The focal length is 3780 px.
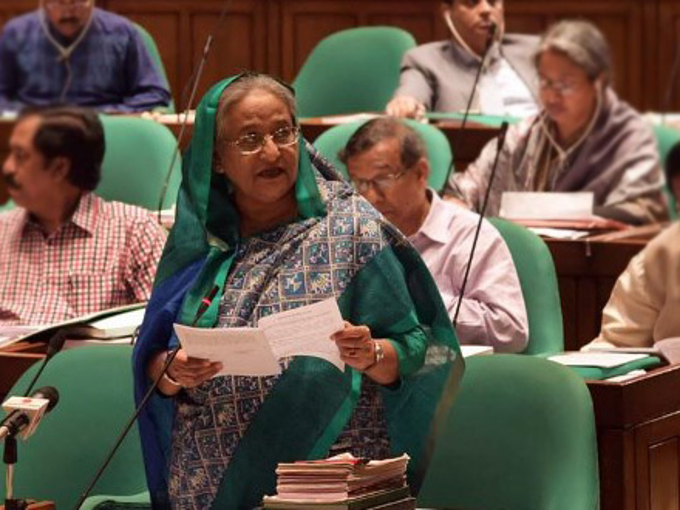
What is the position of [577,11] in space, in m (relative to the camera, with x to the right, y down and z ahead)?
(0.82, -0.84, 13.13)

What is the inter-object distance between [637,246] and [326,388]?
267 cm

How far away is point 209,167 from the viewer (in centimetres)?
617

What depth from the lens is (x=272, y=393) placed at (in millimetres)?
6125

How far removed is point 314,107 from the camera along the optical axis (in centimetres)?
956

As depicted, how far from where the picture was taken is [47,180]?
942 centimetres

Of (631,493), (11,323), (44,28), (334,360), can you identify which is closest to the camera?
(334,360)

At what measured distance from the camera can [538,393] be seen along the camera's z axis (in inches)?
255

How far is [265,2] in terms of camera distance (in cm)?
829

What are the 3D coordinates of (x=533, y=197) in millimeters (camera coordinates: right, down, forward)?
(488, -146, 9517)

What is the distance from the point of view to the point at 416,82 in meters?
10.1

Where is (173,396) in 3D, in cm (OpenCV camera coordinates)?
(-27, 23, 618)

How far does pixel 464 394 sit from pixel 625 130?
3.36 m

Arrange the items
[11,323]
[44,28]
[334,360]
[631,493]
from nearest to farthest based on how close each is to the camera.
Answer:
[334,360]
[631,493]
[11,323]
[44,28]

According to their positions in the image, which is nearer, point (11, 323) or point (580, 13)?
point (11, 323)

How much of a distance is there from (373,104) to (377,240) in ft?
14.1

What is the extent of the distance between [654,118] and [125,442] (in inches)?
204

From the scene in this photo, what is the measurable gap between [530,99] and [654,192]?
551 millimetres

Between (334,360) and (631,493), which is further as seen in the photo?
(631,493)

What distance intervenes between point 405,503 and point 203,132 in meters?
0.89

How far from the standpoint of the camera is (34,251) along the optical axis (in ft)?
30.4

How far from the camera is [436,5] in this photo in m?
10.2

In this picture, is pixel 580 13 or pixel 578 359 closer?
pixel 578 359
